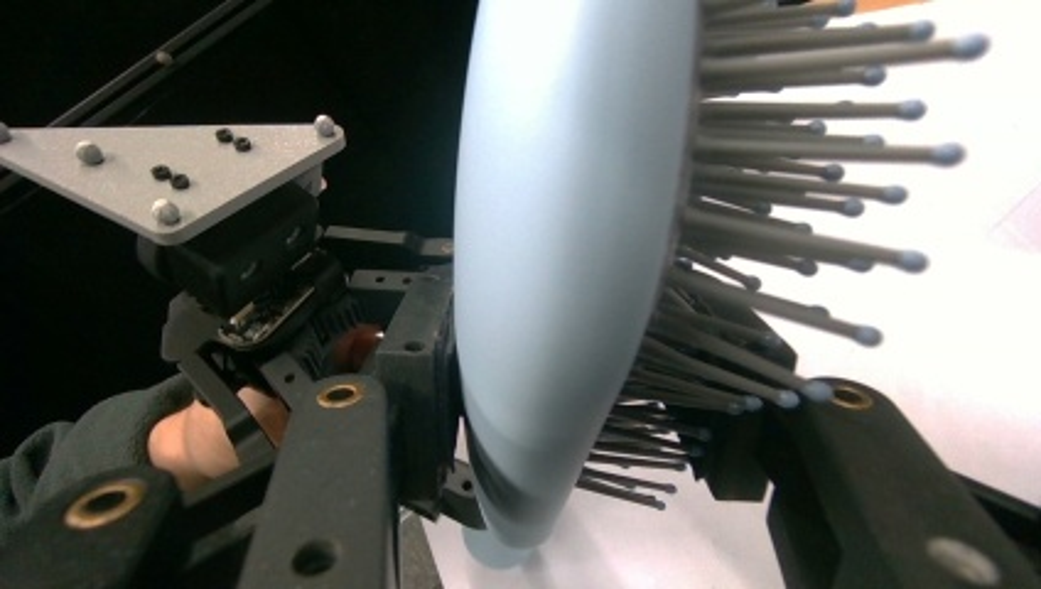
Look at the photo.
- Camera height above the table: 18.7 cm
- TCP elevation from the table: 12.4 cm
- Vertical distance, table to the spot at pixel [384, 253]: 12.8 cm
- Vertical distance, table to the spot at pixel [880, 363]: 0.0 cm
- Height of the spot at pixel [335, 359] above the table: 11.2 cm
